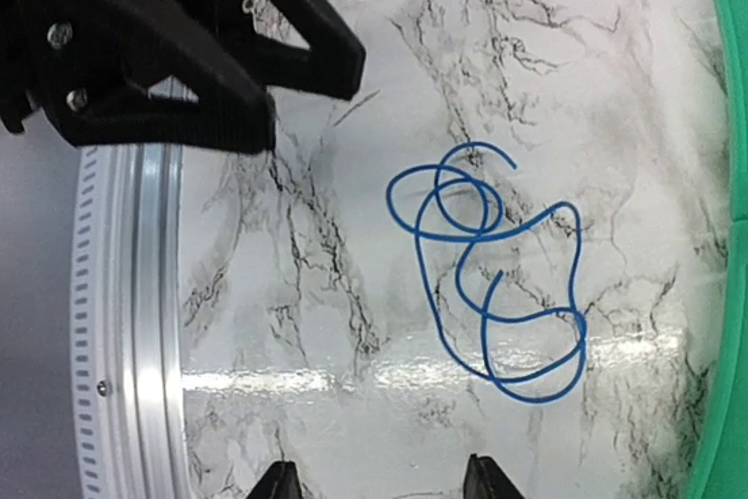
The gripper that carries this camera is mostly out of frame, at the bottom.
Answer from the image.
the marble located at (562,46) vert. offset from the tool axis, wrist cam	8.7 centimetres up
the blue coil located at (487,233) lateral side vs the fingertips	right
lateral correction for the marble located at (562,46)	right
estimated depth of the blue coil located at (487,233)	19.3 centimetres
camera depth of the marble located at (562,46)	19.4 centimetres
